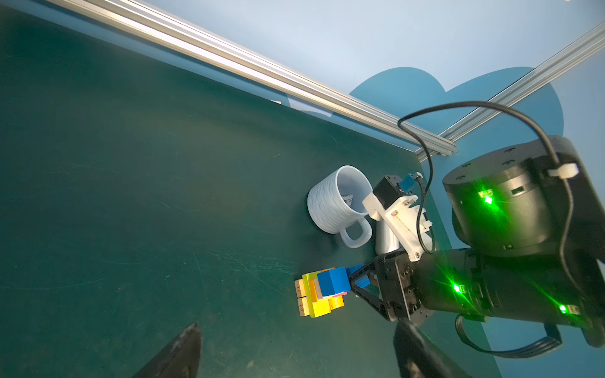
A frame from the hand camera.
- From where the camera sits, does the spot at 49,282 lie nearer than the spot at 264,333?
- yep
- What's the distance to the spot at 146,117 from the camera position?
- 326 mm
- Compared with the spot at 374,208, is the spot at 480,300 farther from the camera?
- nope
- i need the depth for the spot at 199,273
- 269 mm
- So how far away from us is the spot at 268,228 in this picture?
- 349 mm
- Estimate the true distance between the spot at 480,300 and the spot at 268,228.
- 272 mm
